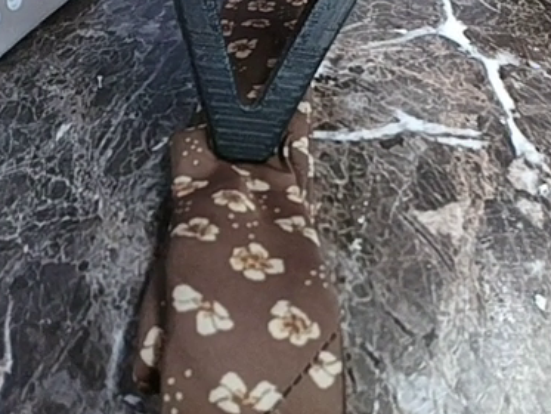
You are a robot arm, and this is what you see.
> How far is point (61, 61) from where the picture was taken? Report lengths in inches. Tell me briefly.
From where the picture was taken, point (61, 61) is about 7.9 in away.
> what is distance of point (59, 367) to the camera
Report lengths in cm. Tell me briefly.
Relative to the camera, point (59, 367) sits at a depth of 11.6 cm.
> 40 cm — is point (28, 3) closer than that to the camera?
Yes
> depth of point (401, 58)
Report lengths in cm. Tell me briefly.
Point (401, 58) appears at a camera distance of 18.8 cm.
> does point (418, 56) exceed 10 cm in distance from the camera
Yes
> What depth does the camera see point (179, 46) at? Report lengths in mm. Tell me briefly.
Point (179, 46) lies at roughly 200 mm from the camera.
